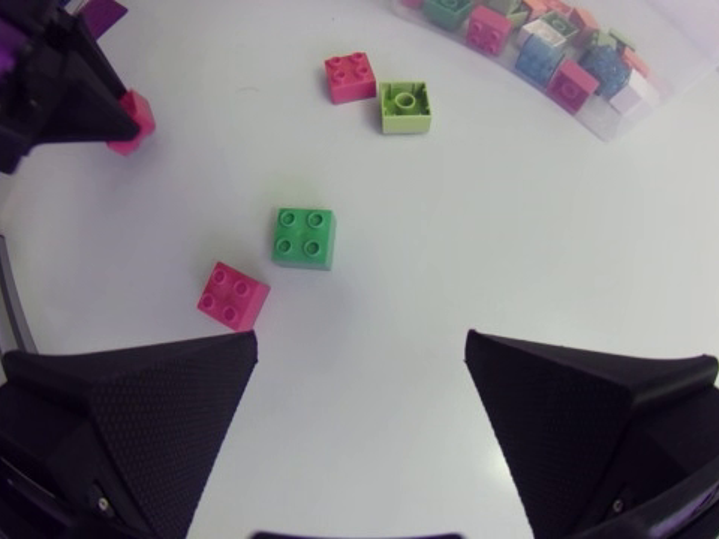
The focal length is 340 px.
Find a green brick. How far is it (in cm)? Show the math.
Pixel: (304, 240)
Edge pixels: (302, 266), (305, 209)
Span in pixels = sqrt((305 - 302)^2 + (266 - 209)^2) = 57 px
Real span ≈ 3.3 cm
Distance from the camera = focal length * real span / span in pixels = 340 * 3.3 / 57 = 19.7 cm
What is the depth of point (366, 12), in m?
0.259
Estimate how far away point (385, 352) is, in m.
0.189
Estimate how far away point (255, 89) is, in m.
0.241
